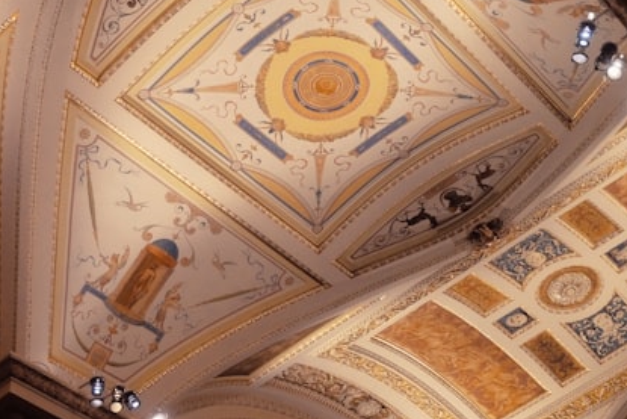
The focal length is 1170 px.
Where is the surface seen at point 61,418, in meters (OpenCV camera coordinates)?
(-1.74, 1.45, 8.45)

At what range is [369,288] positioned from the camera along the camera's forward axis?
1069 cm

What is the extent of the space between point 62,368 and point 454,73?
12.7 feet

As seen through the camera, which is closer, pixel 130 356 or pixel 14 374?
pixel 14 374

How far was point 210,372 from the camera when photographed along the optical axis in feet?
34.3

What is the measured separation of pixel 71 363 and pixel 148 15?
110 inches

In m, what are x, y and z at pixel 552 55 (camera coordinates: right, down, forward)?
(1.91, -1.23, 9.24)

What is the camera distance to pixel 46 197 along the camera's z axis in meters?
9.41

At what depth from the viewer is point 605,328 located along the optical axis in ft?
40.2

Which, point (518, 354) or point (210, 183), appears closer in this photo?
point (210, 183)

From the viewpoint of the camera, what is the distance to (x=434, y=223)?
10560 mm

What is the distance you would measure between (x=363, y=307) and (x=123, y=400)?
298 cm

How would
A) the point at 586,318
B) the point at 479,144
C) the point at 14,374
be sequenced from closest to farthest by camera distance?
the point at 14,374 < the point at 479,144 < the point at 586,318

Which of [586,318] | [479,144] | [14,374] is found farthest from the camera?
[586,318]

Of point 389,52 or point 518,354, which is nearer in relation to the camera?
point 389,52

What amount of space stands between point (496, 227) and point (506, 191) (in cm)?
40

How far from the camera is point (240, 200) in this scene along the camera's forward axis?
32.9ft

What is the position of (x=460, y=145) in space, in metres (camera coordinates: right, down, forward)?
(1.25, -0.54, 9.93)

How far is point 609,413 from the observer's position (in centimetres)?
1292

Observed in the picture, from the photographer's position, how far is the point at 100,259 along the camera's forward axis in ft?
32.1

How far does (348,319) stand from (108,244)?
114 inches

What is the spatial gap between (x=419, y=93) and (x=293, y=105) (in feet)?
3.39

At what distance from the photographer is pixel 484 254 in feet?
35.5
